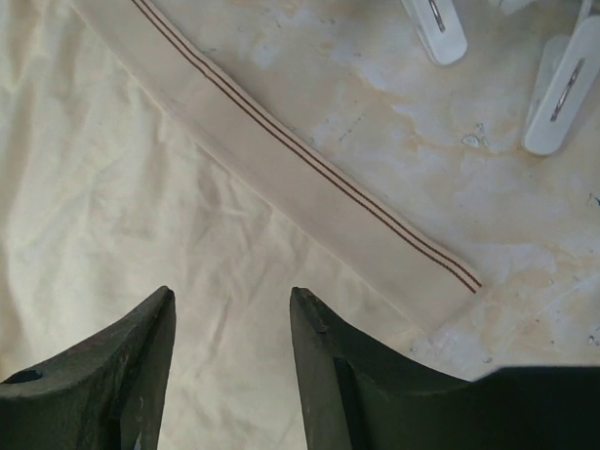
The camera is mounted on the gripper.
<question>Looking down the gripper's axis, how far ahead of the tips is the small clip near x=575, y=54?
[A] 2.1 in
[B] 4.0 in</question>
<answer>[B] 4.0 in</answer>
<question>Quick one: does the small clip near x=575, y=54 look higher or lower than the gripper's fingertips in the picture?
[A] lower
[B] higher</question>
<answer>[B] higher</answer>
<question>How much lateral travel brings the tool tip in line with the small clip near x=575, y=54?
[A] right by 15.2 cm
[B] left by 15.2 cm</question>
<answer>[A] right by 15.2 cm</answer>
